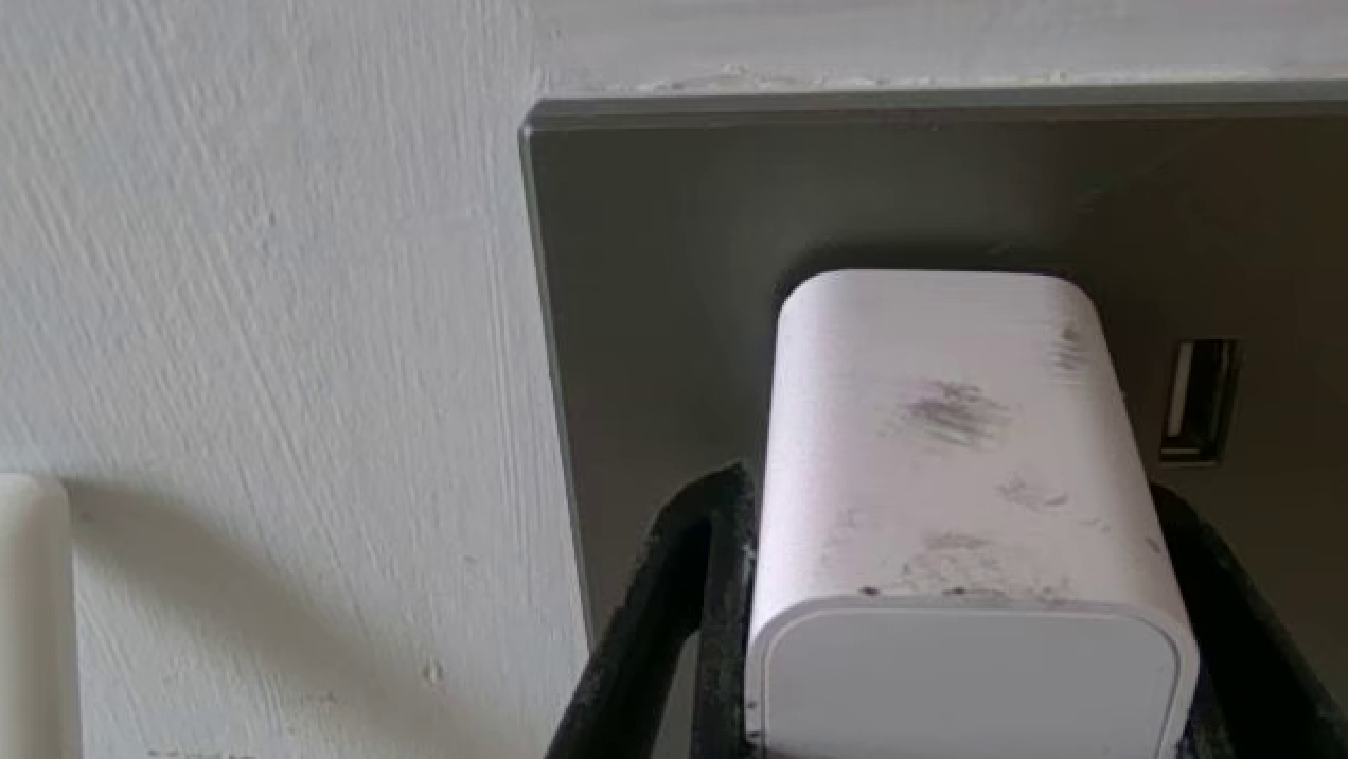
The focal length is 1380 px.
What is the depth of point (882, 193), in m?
0.12
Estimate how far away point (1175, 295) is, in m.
0.12
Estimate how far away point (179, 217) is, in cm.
12.7
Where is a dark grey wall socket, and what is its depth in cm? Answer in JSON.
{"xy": [1281, 219], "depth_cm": 12.0}
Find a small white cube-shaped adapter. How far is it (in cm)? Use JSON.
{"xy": [969, 632], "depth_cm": 9.1}
